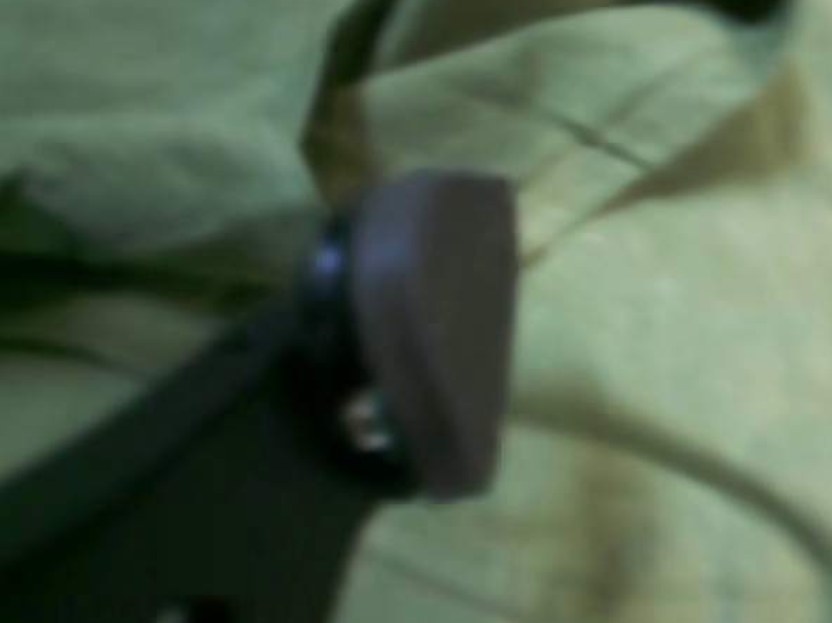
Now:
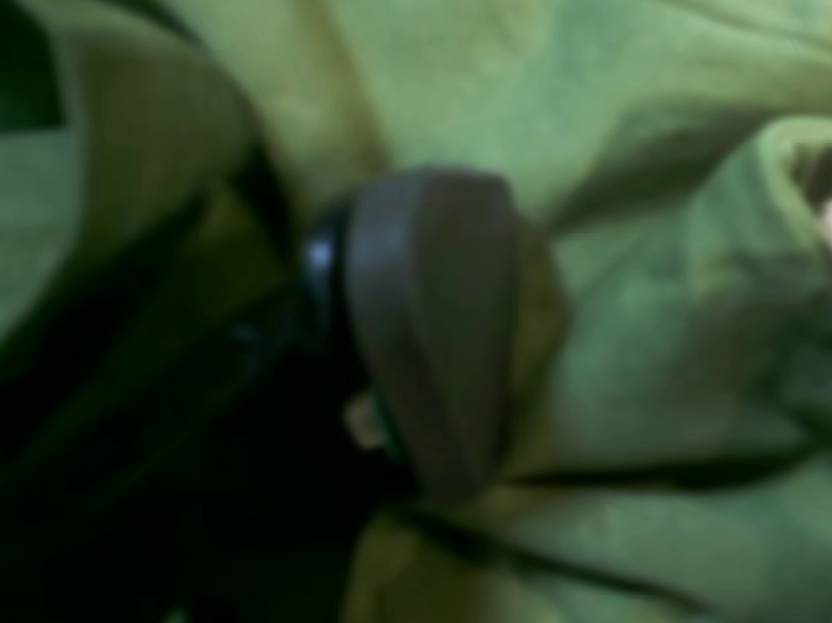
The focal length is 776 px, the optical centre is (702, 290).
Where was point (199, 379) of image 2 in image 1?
on the gripper
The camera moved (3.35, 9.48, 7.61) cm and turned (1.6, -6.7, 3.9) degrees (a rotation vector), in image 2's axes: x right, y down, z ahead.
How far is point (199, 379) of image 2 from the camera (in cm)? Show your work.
Same point in image 1: it moves with the camera, so can't triangulate
Estimated depth ≈ 7.0 cm
